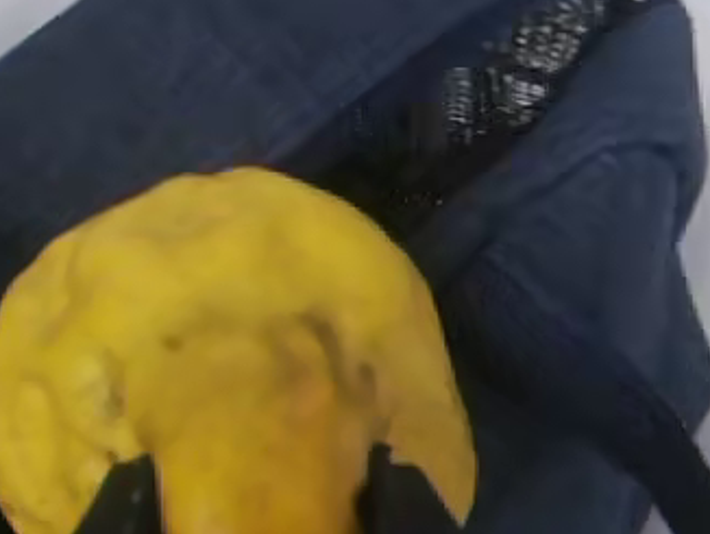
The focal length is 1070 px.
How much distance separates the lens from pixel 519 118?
202 millimetres

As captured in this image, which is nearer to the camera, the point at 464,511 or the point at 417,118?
the point at 464,511

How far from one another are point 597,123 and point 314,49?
0.054 meters

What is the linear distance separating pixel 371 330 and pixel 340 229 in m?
0.014

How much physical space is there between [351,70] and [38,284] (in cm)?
8.2

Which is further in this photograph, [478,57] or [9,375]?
[478,57]

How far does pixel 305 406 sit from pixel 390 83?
0.096 metres

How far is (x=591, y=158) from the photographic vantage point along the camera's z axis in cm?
20.0

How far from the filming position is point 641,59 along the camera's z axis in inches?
8.25

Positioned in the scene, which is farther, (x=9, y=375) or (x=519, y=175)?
(x=519, y=175)

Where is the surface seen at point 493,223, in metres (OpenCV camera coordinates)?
(0.024, -0.008, 0.192)

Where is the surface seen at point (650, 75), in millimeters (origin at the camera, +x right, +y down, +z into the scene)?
(56, -36, 210)

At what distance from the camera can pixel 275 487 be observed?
0.102 m

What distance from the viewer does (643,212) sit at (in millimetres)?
206

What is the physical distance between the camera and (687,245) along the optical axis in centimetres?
36.6

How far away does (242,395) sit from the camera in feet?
0.356

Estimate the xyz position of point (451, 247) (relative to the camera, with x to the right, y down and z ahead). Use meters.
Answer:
(0.017, -0.003, 0.190)

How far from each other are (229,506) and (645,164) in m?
0.132

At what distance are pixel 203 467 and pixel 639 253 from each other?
0.409ft

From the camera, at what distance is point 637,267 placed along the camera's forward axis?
0.672ft

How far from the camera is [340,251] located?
132 millimetres
